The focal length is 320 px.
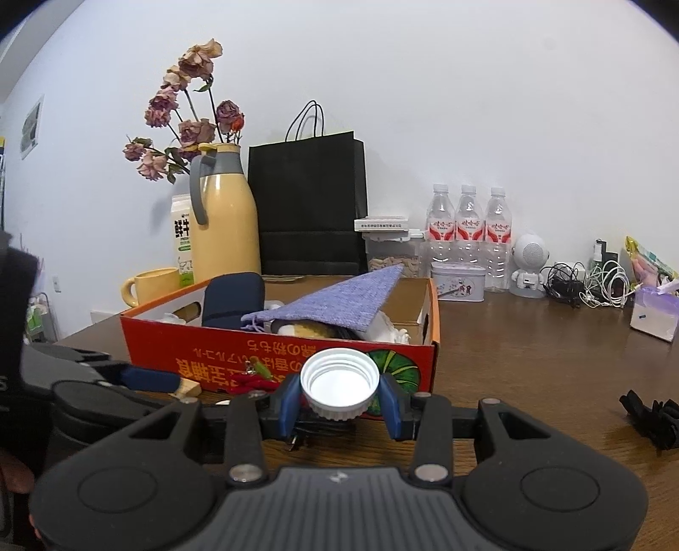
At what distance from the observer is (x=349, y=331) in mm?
264

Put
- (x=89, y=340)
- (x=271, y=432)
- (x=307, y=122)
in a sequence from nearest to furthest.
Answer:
(x=271, y=432)
(x=89, y=340)
(x=307, y=122)

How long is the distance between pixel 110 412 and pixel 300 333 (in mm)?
172

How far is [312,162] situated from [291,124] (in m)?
0.14

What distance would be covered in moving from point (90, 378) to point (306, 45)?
0.84 meters

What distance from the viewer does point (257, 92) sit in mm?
663

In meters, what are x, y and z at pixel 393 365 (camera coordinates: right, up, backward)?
(0.037, -0.042, -0.218)

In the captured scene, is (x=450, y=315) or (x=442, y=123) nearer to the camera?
(x=450, y=315)

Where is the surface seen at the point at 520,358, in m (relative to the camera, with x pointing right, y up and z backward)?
(0.212, -0.062, -0.325)

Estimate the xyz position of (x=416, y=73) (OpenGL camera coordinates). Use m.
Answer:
(0.173, 0.534, -0.562)

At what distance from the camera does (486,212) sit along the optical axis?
60.9 cm

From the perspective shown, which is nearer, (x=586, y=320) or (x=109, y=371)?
(x=109, y=371)

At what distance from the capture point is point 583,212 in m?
0.55

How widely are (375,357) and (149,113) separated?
2.486ft

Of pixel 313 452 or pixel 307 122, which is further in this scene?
pixel 307 122

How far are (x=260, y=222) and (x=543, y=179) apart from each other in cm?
64.7

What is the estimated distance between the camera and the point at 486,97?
53.9 cm

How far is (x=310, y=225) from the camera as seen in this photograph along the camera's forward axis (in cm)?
62.3

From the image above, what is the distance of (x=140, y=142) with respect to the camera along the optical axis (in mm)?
607

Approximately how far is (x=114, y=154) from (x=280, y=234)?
833mm

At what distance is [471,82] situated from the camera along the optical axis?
0.54 meters

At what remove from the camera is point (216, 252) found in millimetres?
531

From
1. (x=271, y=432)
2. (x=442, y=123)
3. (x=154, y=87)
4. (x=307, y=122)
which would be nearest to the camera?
(x=271, y=432)
